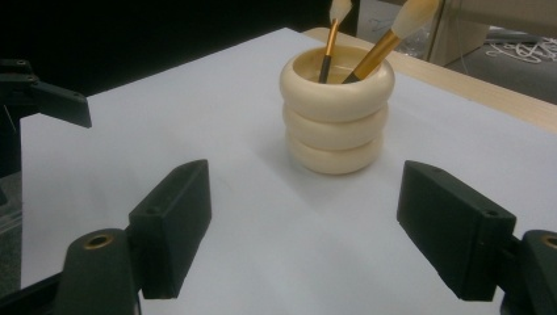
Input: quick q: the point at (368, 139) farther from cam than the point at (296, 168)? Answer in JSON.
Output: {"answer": false}
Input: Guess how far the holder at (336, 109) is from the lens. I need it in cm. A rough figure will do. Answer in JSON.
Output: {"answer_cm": 23}
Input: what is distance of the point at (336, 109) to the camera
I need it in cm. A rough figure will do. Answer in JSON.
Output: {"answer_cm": 23}
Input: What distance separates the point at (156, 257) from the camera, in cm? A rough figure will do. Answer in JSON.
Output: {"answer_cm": 7}
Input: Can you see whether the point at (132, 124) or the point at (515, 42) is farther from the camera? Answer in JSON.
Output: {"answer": "point at (515, 42)"}
